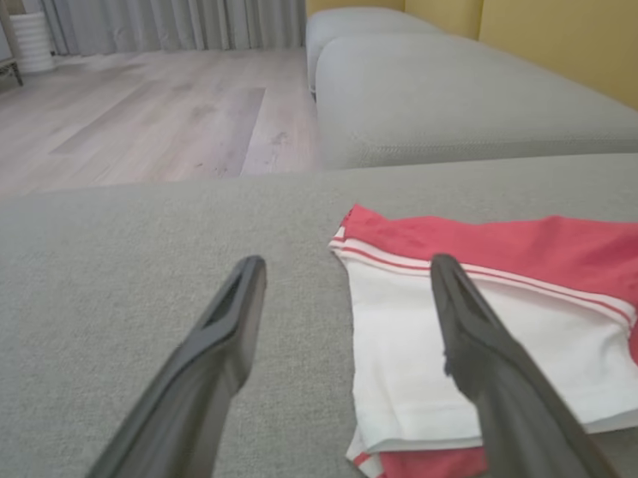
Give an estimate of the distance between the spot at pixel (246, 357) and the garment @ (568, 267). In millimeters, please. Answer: around 219 millimeters
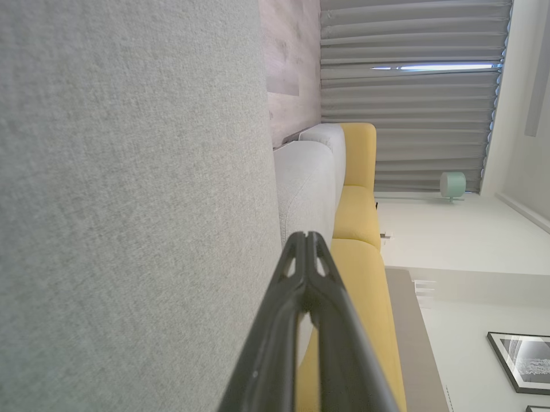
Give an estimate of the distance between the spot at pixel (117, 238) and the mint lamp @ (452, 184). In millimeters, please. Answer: around 3377 millimeters
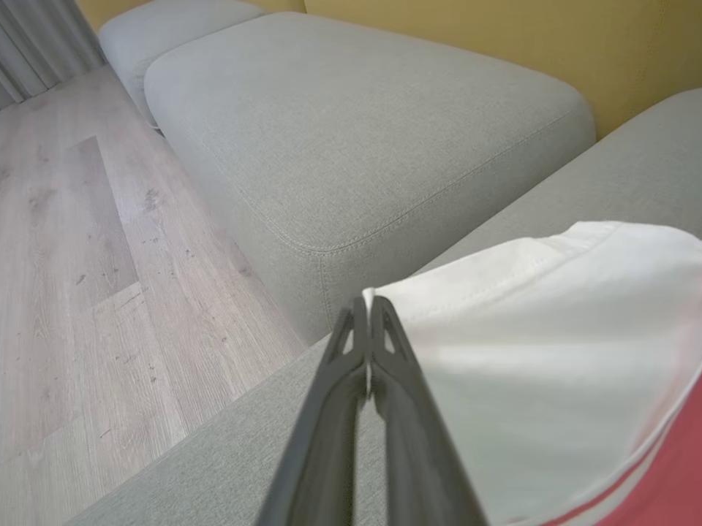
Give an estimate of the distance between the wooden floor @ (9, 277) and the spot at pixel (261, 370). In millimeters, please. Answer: around 968 millimeters
